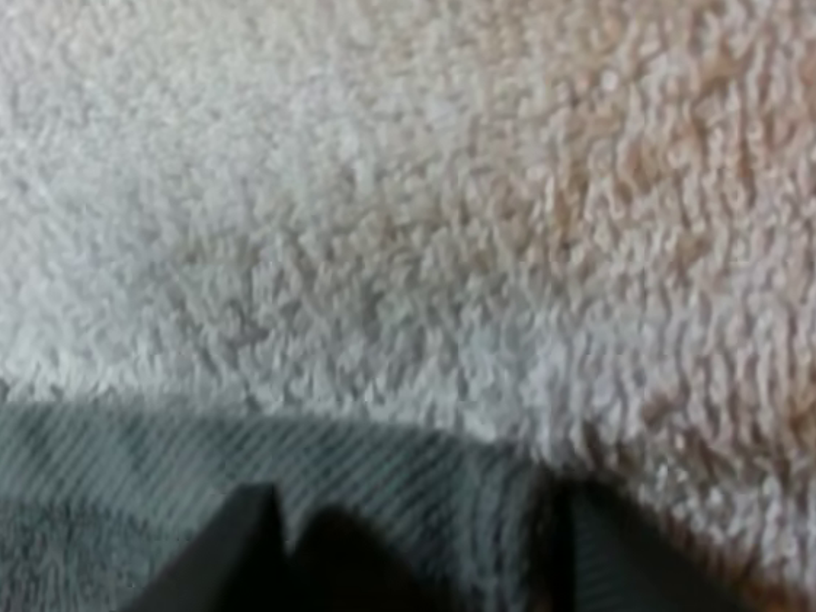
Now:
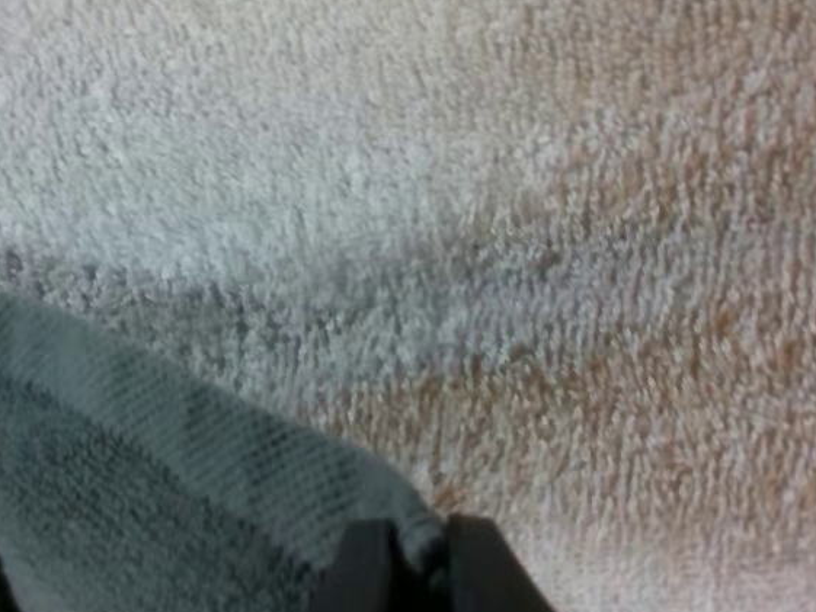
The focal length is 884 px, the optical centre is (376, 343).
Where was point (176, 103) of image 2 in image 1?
[93, 104]
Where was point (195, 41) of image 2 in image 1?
[95, 5]
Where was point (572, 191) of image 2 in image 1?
[714, 129]
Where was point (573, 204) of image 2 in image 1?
[720, 150]
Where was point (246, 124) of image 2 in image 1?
[189, 116]
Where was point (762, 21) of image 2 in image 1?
out of view
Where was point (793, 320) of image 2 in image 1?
out of view
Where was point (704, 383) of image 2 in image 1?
out of view
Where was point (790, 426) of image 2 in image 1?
out of view
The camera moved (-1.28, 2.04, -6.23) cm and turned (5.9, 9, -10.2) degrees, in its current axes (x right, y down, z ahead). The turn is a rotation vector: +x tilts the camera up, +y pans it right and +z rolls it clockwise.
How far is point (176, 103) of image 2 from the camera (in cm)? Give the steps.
Match in image 1: (93, 104)
Lens distortion: small
Corrected for the turn = (93, 104) rotated by (-5.9, -9, 10.2) degrees = (-17, 128)
Shift in x = -17 - 176 = -193 px
Pixels from centre = -17 - 376 = -393 px
Depth = (focal length · move right - pixels from centre · move ahead) / shift = (884 · (-1.28) - (-393) · (-6.23)) / (-193) = (-1131.52 - 2448.39) / (-193) = -3579.91 / (-193) = 18.5 cm
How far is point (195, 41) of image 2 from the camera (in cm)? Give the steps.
Match in image 1: (95, 5)
Lens distortion: small
Corrected for the turn = (95, 5) rotated by (-5.9, -9, 10.2) degrees = (7, 32)
Shift in x = 7 - 195 = -188 px
Pixels from centre = 7 - 376 = -369 px
Depth = (focal length · move right - pixels from centre · move ahead) / shift = (884 · (-1.28) - (-369) · (-6.23)) / (-188) = (-1131.52 - 2298.87) / (-188) = -3430.39 / (-188) = 18.2 cm
